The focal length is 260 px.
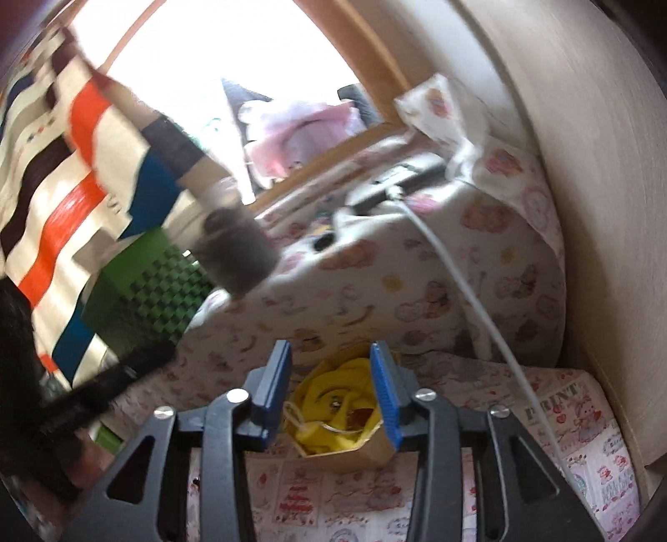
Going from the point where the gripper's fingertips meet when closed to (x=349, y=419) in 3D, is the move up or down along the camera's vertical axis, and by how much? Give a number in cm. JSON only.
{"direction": "down", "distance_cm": 8.4}

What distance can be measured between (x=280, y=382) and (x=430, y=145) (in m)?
0.257

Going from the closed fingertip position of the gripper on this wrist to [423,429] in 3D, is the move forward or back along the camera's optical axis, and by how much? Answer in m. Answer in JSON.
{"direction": "back", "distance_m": 0.065}

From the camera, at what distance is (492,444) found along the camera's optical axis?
0.051 m

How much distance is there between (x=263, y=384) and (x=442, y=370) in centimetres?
19.3

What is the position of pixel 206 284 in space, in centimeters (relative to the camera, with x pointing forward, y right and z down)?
(34.6, -18.5, 0.4)

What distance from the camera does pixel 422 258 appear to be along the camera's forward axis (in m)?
0.191

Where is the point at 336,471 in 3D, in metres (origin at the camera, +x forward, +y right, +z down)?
(0.171, 0.004, 0.159)

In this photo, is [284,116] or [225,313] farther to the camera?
[284,116]

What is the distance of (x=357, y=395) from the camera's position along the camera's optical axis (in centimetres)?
22.0

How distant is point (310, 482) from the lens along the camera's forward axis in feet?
0.593

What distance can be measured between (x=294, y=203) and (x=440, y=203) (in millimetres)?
179

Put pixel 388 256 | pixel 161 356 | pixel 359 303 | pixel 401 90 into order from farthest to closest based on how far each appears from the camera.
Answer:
pixel 401 90 > pixel 359 303 > pixel 388 256 > pixel 161 356

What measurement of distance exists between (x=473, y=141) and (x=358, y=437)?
24.0 cm

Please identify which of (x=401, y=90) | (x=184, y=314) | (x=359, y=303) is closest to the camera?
(x=359, y=303)

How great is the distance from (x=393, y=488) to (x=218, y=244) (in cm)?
25.8

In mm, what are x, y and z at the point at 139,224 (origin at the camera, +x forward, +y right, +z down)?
(289, -281, -84)

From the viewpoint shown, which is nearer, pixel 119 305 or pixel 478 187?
pixel 478 187

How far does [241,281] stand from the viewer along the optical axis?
0.241 m

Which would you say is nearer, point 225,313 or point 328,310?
point 328,310

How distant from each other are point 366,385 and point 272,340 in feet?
0.345

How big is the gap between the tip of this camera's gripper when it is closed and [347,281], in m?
0.081

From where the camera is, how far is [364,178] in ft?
0.853

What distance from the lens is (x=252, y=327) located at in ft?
0.800

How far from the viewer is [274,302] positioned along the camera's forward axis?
0.721 feet

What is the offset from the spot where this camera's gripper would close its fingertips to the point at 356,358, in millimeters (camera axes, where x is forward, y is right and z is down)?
(120, 24, 41)

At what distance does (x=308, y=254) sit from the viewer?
8.68 inches
